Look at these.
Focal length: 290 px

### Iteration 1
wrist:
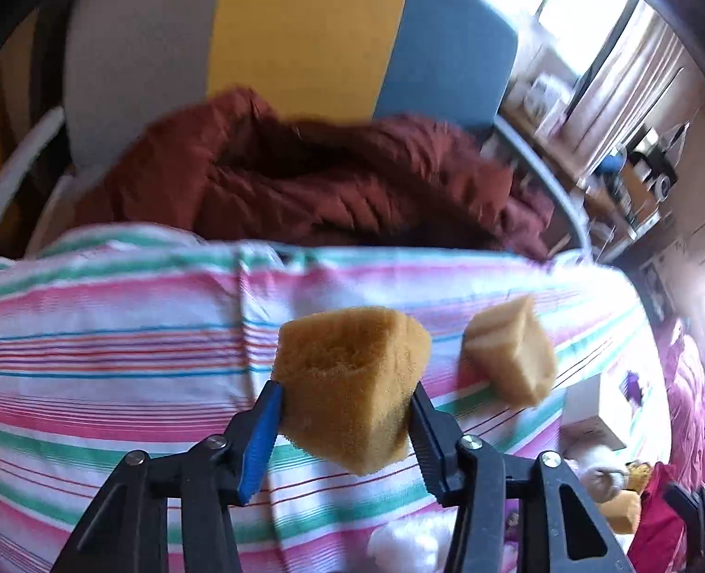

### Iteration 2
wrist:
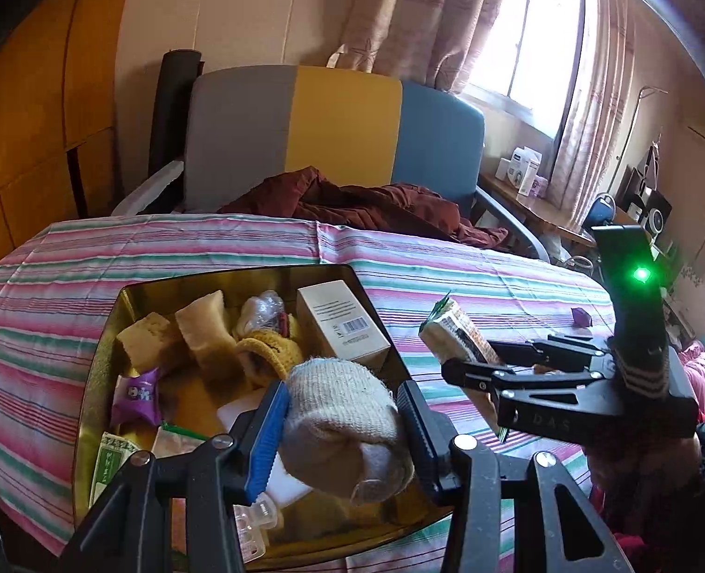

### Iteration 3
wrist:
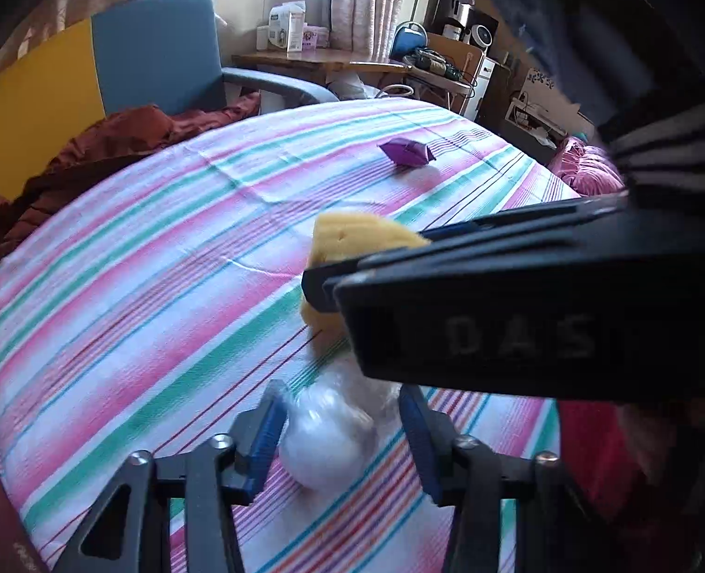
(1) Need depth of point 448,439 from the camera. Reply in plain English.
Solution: I'd say 7.5 centimetres.
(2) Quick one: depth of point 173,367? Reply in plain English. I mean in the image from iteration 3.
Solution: That's 13.1 centimetres.
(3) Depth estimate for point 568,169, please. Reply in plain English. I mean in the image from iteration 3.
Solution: Around 71.6 centimetres.
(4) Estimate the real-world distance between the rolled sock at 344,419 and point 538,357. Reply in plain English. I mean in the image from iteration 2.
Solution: roughly 17.3 centimetres
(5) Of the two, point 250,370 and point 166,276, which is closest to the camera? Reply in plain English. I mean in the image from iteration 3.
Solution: Pretty sure it's point 250,370.
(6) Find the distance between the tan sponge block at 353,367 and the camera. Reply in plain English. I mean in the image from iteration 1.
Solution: Looks like 9.8 centimetres.
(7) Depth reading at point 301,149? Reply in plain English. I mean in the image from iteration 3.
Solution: Roughly 29.7 centimetres.
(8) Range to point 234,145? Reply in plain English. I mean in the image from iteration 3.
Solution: 28.9 centimetres from the camera.
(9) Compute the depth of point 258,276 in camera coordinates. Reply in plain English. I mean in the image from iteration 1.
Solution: That's 19.2 centimetres.
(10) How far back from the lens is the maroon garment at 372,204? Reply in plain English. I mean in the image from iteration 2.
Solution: 63.7 centimetres or so.
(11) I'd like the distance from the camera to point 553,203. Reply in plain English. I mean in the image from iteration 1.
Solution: Depth: 55.2 centimetres.
